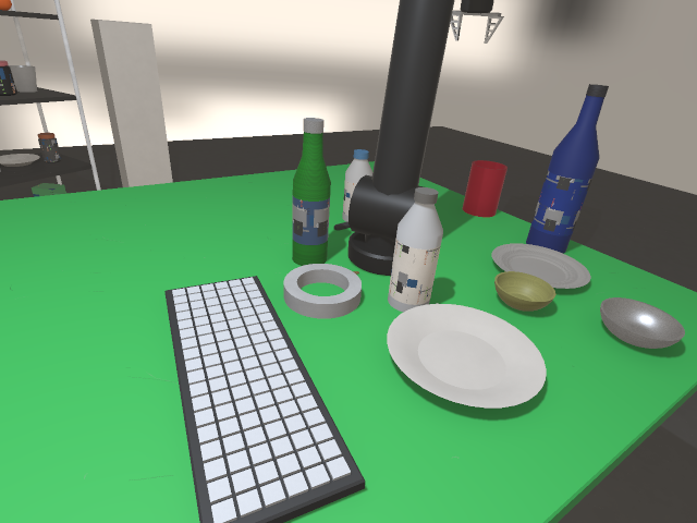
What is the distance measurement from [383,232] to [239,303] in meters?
0.253

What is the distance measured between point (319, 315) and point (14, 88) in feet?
5.460

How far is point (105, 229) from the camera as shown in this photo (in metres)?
0.755

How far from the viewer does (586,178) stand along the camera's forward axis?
0.728 metres

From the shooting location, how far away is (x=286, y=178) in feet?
3.630

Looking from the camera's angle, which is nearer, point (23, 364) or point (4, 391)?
point (4, 391)

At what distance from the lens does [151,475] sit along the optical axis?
0.348 m

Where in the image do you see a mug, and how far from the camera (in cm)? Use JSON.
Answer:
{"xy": [484, 187], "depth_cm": 92.1}

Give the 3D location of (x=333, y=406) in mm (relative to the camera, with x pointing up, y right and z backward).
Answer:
(-151, -15, -428)

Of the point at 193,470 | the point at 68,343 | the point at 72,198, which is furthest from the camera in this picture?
the point at 72,198

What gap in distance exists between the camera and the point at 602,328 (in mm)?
589

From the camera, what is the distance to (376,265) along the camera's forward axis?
2.194 feet

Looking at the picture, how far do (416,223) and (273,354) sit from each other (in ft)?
0.792

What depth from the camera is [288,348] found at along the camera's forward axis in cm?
48.2

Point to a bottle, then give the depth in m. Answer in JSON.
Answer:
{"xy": [569, 178], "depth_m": 0.731}

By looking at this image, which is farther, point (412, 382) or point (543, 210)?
point (543, 210)

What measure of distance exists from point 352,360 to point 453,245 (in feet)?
1.303

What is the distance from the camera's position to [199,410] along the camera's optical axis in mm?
393

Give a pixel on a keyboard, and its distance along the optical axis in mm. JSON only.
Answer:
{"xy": [252, 410], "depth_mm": 396}

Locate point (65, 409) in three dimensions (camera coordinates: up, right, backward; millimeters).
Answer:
(-144, -276, -401)
